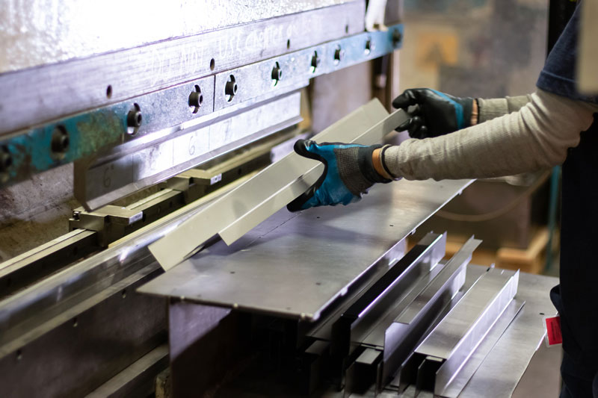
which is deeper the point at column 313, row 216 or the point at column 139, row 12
point at column 313, row 216
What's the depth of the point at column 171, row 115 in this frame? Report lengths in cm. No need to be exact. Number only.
202
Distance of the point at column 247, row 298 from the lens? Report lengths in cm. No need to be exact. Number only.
184
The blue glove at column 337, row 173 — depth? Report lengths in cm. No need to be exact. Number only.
217
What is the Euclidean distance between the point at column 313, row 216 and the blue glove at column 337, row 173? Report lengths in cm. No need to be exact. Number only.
15
